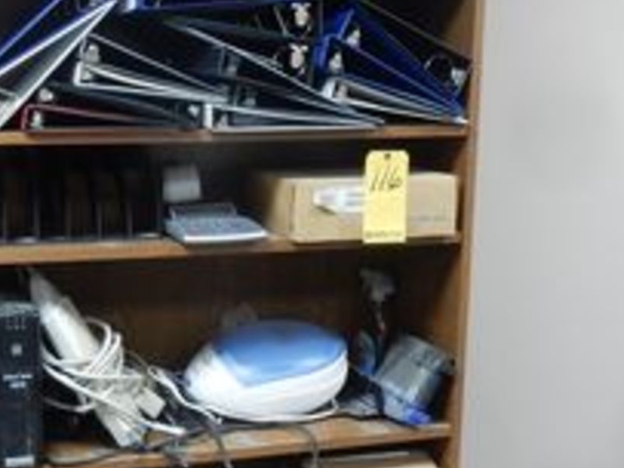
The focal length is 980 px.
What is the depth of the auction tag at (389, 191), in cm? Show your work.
Opposite edges: (386, 149), (385, 244)
Physical size: about 15.4 cm
Apparent size = sqrt((386 - 385)^2 + (244 - 149)^2) = 95 px
Distance = focal length * physical size / apparent size = 980 * 15.4 / 95 = 158.9 cm
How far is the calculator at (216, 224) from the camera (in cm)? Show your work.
Opposite edges: (163, 229), (266, 229)
Physical size: about 16.5 cm
Apparent size = 266 - 163 = 103 px
Distance = focal length * physical size / apparent size = 980 * 16.5 / 103 = 157.0 cm
